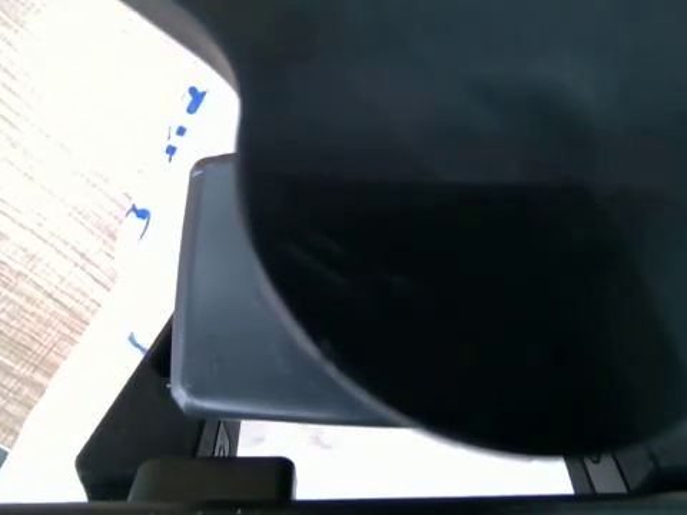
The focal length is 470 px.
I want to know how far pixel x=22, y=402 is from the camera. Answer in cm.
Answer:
19.7 cm
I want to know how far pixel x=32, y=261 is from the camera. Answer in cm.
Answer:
19.6 cm
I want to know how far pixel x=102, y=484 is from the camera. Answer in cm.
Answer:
6.9 cm
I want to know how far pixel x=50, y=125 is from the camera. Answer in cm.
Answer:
19.9 cm
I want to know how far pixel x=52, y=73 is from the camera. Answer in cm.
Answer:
20.0 cm
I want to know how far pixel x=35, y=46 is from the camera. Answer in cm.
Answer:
19.8 cm
